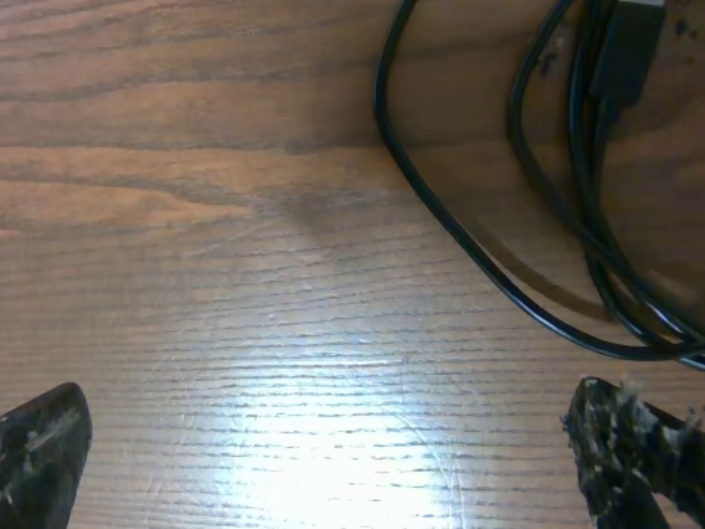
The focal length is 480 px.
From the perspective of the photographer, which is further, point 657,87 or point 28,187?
point 28,187

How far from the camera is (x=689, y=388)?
158 mm

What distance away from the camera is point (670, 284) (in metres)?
0.156

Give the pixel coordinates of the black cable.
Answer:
(444, 206)

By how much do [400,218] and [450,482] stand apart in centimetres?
9.5

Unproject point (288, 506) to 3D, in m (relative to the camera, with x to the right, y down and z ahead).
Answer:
(-0.025, 0.092, 0.180)

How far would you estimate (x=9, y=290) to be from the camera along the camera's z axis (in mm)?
188

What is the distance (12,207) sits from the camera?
18.4 centimetres

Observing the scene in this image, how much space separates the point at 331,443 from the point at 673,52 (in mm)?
169

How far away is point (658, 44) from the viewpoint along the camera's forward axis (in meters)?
0.150

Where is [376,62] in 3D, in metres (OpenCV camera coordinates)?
(0.008, -0.068, 0.161)

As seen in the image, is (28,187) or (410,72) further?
(28,187)

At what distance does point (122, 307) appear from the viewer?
0.182m

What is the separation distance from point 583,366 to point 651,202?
56mm

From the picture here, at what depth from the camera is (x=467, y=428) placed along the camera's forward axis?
0.169 m

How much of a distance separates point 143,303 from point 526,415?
146 mm

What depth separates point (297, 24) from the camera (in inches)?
6.43
